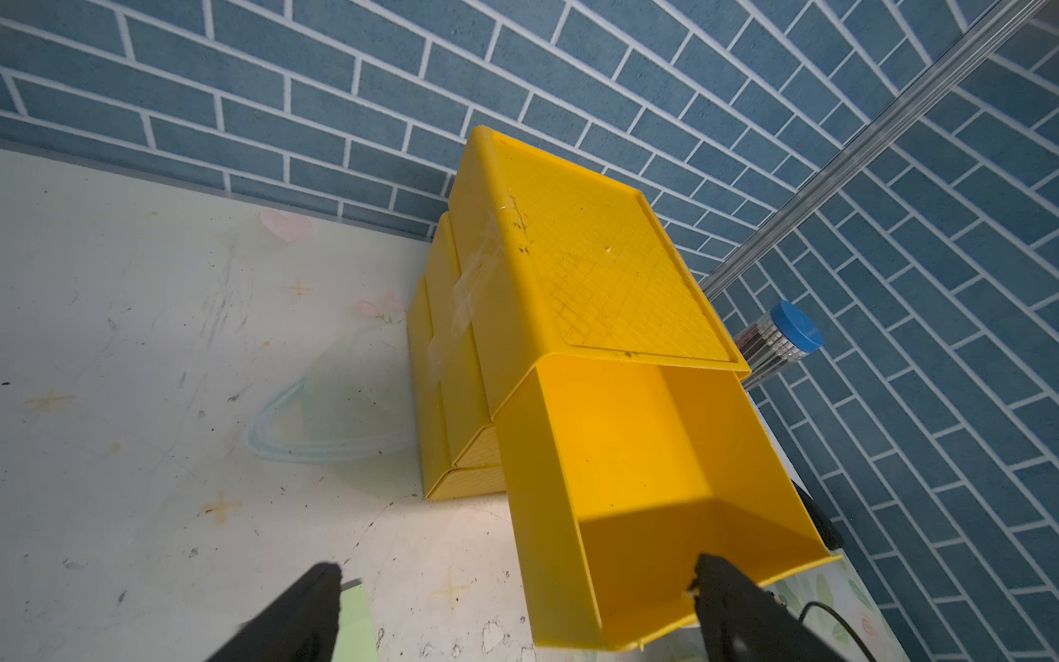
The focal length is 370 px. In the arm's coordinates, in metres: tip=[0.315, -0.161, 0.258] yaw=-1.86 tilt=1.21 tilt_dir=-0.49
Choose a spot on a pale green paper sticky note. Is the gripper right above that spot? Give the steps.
Pale green paper sticky note: at (351, 640)
Where the gripper would land: (356, 643)
Error right in the picture ≈ -0.005 m
Error up in the picture ≈ 0.002 m
Picture right, in the arm's axes = (cos(yaw), sin(yaw)) = (cos(-1.86), sin(-1.86)) = (-0.285, -0.958)
Picture up, in the arm's axes = (-sin(yaw), cos(yaw)) = (0.958, -0.285)
Move = error right · picture right + error up · picture up = -0.005 · (-0.285, -0.958) + 0.002 · (0.958, -0.285) = (0.003, 0.004) m
Target = tip + move = (0.315, -0.161) + (0.003, 0.004) = (0.318, -0.157) m
Distance to move = √(0.003² + 0.004²) = 0.005 m
Lined up (within 0.02 m)? 0.005 < 0.02, so yes
